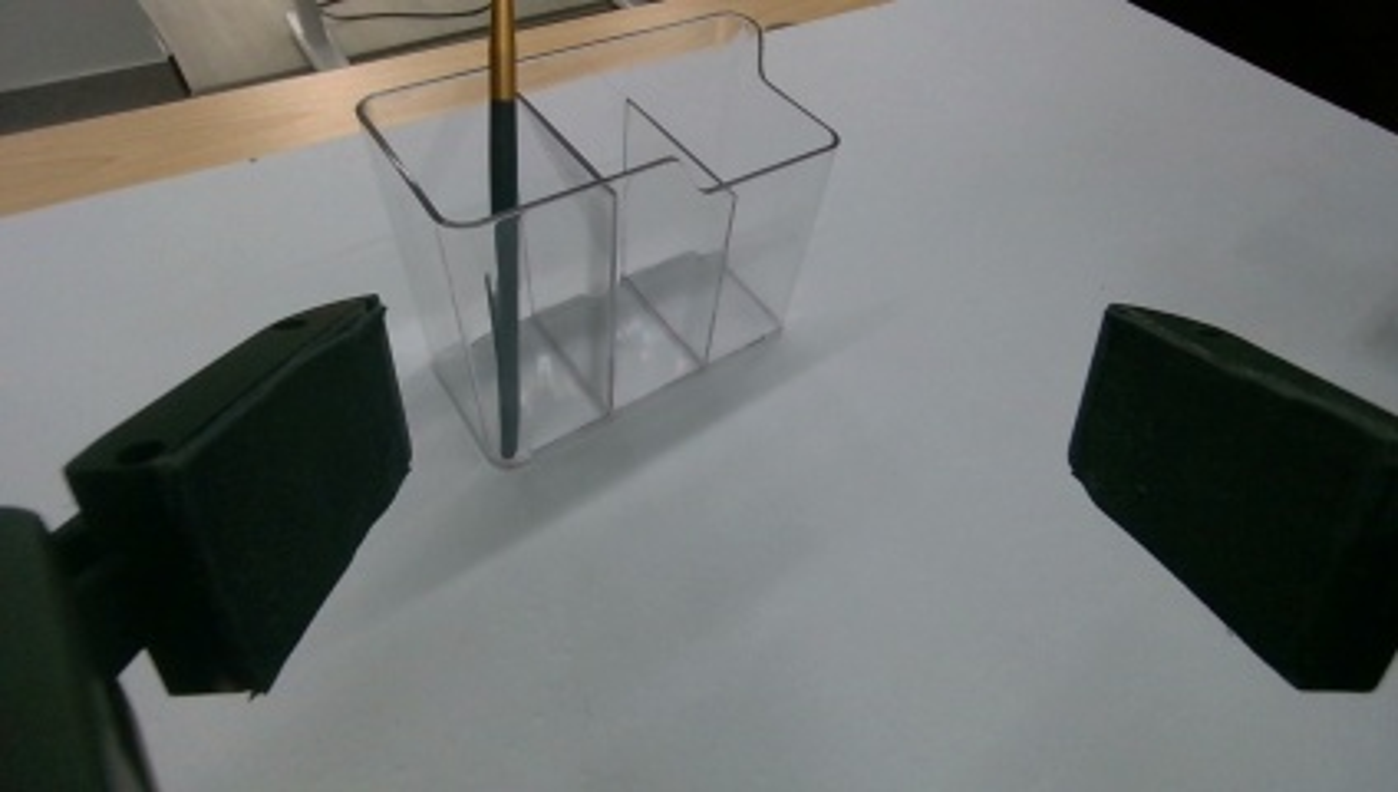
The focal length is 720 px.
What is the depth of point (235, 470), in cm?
6.1
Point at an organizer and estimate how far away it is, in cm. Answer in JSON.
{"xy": [628, 209], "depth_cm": 18.2}
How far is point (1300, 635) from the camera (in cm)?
6.6
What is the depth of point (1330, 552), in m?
0.062
